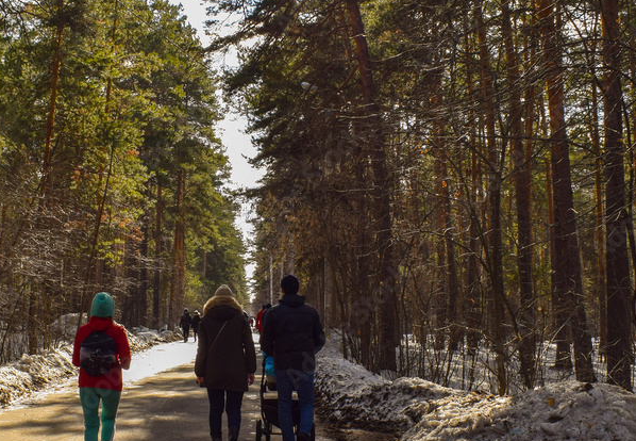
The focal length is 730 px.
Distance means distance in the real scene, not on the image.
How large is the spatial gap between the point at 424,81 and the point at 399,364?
9923mm

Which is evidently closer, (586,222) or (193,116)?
(586,222)

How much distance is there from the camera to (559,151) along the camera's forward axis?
39.4 feet

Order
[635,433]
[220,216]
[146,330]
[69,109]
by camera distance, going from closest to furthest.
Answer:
[635,433], [69,109], [146,330], [220,216]

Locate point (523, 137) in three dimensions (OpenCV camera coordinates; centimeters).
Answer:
(136, -55, 472)

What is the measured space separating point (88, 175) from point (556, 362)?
18649 millimetres

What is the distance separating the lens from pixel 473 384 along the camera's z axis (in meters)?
14.1

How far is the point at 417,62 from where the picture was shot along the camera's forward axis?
618 centimetres

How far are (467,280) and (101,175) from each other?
515 inches

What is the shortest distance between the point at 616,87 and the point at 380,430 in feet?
18.3

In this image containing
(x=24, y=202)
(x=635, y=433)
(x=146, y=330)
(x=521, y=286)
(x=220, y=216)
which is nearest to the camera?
(x=635, y=433)

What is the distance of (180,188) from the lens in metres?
51.2

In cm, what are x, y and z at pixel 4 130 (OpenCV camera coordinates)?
(-1012, -295, 2513)

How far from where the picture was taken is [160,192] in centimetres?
4859

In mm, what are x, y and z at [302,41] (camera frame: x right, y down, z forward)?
(-369, -4541, 18606)

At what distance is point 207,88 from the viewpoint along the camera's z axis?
1797 inches

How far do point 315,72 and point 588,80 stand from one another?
14156 mm

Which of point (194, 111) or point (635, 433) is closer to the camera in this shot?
point (635, 433)

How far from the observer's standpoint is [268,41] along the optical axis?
56.9 ft

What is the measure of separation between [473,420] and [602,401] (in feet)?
4.17

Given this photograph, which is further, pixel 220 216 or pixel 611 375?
pixel 220 216

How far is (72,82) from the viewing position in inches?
1000

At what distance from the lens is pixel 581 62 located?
537 centimetres
